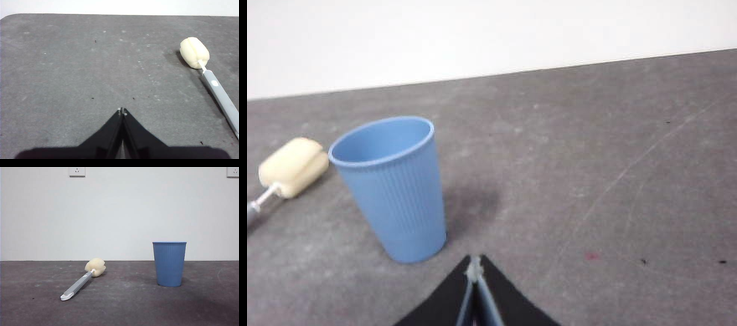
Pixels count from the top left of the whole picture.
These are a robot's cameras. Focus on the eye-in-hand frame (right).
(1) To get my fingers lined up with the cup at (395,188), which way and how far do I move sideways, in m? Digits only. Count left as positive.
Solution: 0.057
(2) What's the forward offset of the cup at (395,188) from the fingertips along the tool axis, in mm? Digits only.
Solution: 140
